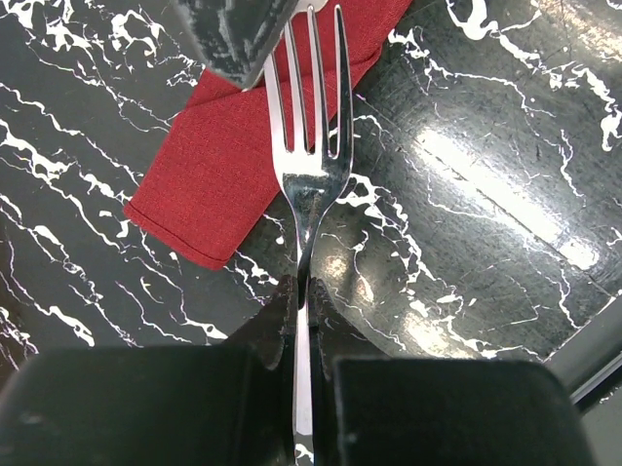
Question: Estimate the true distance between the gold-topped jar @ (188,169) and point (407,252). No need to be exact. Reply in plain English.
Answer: I don't see a gold-topped jar.

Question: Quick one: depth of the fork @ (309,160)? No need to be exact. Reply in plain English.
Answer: The fork @ (309,160) is at a depth of 5 inches.

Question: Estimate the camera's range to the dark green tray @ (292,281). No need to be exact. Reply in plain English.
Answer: I can't answer that: there isn't a dark green tray in the photo.

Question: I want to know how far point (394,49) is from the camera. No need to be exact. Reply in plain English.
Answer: The depth of point (394,49) is 10 inches.

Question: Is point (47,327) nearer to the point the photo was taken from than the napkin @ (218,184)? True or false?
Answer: false

